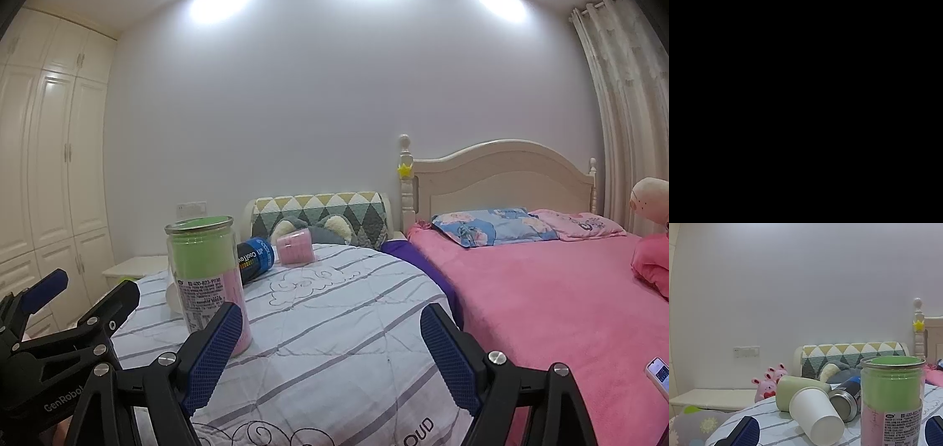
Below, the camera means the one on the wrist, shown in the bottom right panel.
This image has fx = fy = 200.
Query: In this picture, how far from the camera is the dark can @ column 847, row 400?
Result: 33 centimeters
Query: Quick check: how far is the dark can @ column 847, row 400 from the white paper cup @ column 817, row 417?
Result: 9 centimeters
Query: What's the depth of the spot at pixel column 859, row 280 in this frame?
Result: 135 centimeters
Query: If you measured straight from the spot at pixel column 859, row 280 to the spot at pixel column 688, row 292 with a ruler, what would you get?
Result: 155 centimeters
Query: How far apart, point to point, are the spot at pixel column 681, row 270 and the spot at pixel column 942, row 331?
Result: 241 centimeters
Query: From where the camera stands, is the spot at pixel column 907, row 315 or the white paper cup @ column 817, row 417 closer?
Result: the white paper cup @ column 817, row 417
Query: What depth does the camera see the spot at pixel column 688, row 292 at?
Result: 167 centimeters
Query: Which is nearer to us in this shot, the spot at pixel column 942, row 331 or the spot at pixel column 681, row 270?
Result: the spot at pixel column 942, row 331
